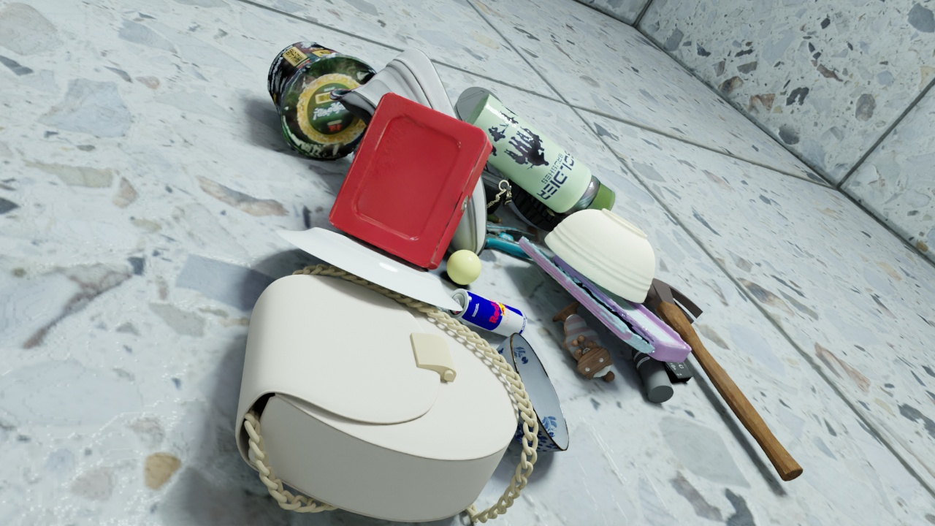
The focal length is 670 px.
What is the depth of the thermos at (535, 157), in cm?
91.7
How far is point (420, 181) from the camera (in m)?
0.657
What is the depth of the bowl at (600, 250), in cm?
86.6
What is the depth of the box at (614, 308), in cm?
81.9
